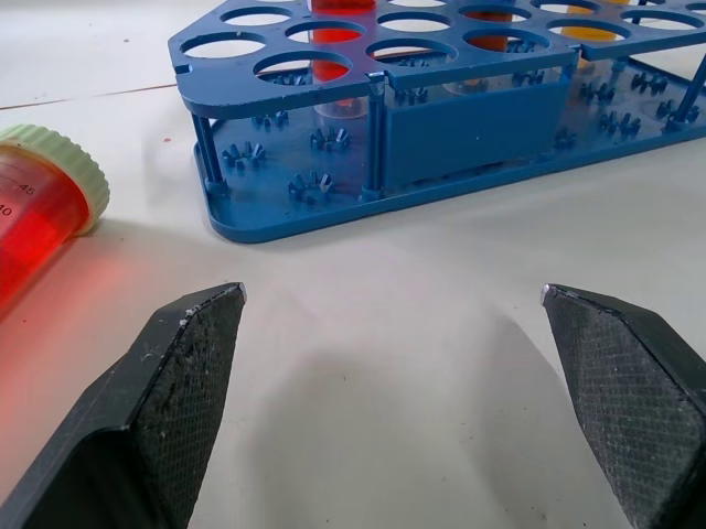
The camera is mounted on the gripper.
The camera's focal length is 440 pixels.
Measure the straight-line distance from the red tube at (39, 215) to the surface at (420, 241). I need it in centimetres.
11.4 cm
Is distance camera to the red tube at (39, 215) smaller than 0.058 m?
no
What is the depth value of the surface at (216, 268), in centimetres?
13.3 cm
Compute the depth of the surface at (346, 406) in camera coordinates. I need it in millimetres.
101 mm
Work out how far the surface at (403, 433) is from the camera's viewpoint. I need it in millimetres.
96 mm
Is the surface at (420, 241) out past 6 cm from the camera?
yes
